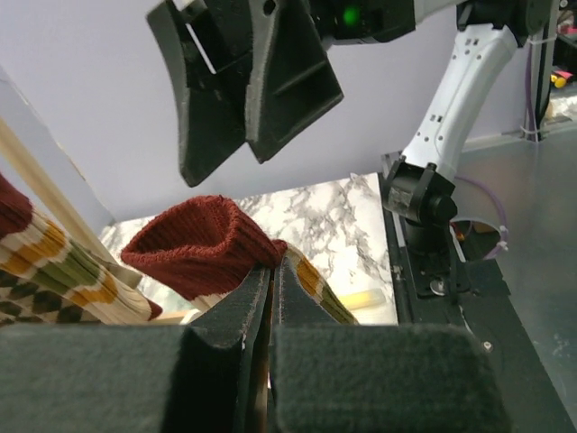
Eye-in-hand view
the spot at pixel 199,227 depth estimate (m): 0.145
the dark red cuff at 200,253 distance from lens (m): 0.124
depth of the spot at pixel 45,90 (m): 0.785
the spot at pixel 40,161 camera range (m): 0.813
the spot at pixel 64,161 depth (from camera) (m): 0.875
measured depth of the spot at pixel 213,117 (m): 0.229
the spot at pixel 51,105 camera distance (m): 0.806
